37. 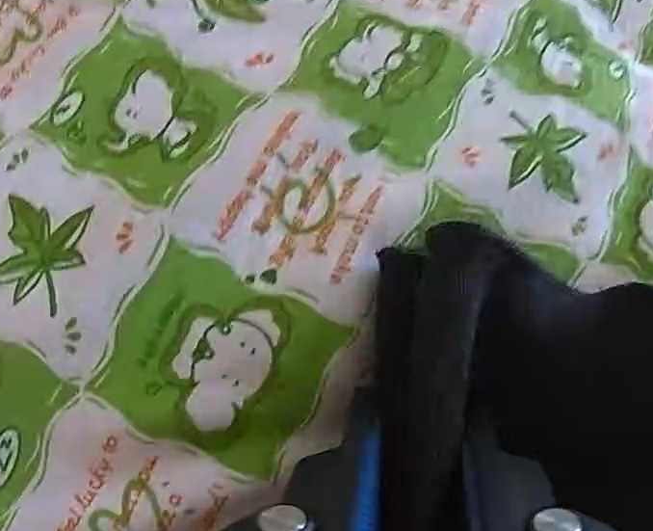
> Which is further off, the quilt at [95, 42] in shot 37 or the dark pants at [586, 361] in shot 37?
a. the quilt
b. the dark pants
a
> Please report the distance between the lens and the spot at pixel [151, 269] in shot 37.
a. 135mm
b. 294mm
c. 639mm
a
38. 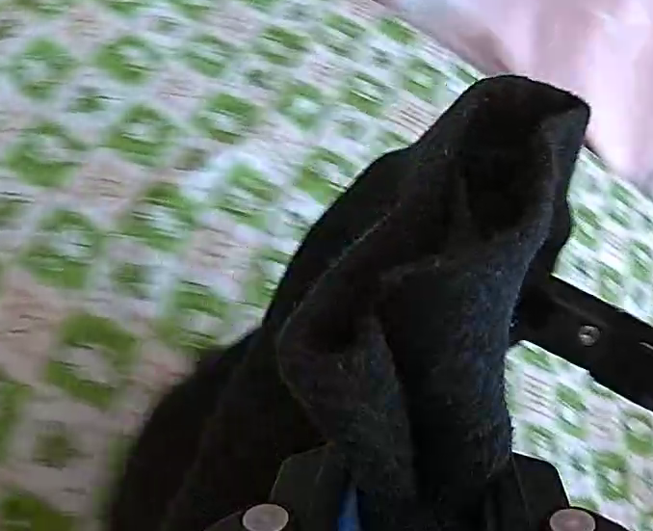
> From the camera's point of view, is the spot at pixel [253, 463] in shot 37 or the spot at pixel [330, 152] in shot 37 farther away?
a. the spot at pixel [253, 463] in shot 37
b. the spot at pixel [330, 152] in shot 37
b
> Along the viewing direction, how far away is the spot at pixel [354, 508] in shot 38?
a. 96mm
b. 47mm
a
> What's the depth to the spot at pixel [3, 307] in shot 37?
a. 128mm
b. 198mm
a
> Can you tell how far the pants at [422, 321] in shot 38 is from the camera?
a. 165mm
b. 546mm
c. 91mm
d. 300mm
c
